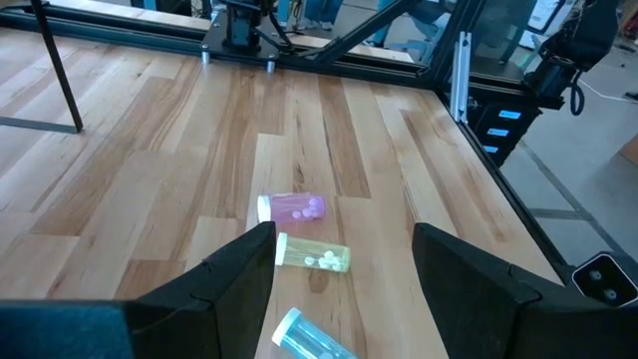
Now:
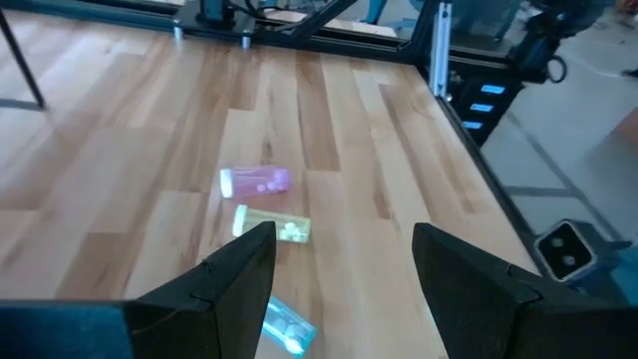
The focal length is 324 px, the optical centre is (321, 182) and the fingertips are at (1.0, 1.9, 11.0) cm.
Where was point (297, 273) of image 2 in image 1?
[338, 303]
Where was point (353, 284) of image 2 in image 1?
[393, 315]
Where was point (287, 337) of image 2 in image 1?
out of view
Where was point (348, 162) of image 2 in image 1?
[378, 188]
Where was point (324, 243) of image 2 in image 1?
[361, 273]
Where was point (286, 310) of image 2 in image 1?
[331, 343]
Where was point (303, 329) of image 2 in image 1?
out of view
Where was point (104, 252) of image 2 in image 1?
[147, 280]
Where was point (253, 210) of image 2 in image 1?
[293, 239]
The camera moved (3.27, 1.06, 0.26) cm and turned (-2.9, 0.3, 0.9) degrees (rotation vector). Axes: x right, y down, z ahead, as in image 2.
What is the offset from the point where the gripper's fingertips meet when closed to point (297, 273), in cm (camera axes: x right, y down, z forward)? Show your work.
Same point in image 1: (338, 303)
Lens distortion: small
Corrected for the turn = (338, 303) rotated by (2.9, -0.3, -0.9) degrees = (338, 284)
Shift in x = 338 − 297 = 41 px
Pixels from centre = 338 − 321 = 17 px
Depth = (focal length × move right − pixels from centre × move ahead) / shift = (324 × 3.27 − 17 × 0.26) / 41 = (1059.48 − 4.42) / 41 = 1055.06 / 41 = 25.7 cm
Right of the camera = (x − centre x) × depth / focal length = (297 − 321) × 25.7 / 324 = -1.9 cm
Down from the camera = (y − centre y) × depth / focal length = (273 − 182) × 25.7 / 324 = 7.2 cm
From the fingertips = (right, down, depth) − fingertips = (-1.9, 7.2, 25.7) − (1.0, 1.9, 11.0) = (-2.9, 5.3, 14.7) cm
Would closing now pinch that exact spot? no
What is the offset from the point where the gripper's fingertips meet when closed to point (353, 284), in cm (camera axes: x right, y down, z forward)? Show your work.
Same point in image 1: (393, 315)
Lens distortion: small
Corrected for the turn = (393, 315) rotated by (2.9, -0.3, -0.9) degrees = (392, 295)
Shift in x = 392 − 353 = 39 px
Pixels from centre = 392 − 321 = 71 px
Depth = (focal length × move right − pixels from centre × move ahead) / shift = (324 × 3.27 − 71 × 0.26) / 39 = (1059.48 − 18.46) / 39 = 1041.02 / 39 = 26.7 cm
Right of the camera = (x − centre x) × depth / focal length = (353 − 321) × 26.7 / 324 = 2.6 cm
Down from the camera = (y − centre y) × depth / focal length = (284 − 182) × 26.7 / 324 = 8.4 cm
From the fingertips = (right, down, depth) − fingertips = (2.6, 8.4, 26.7) − (1.0, 1.9, 11.0) = (1.6, 6.5, 15.7) cm
Would closing now pinch that exact spot? no
